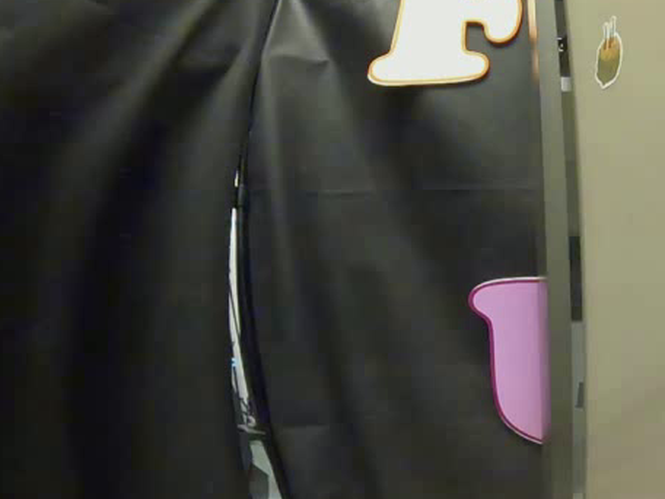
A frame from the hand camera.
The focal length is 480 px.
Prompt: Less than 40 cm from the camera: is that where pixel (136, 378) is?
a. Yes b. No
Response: b

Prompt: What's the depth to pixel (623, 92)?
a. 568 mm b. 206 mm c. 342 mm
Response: b

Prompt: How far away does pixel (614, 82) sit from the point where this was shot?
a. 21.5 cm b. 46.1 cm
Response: a

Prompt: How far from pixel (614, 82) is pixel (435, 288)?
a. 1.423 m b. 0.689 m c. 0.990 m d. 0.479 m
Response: d

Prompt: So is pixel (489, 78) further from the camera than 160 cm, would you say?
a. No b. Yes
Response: a

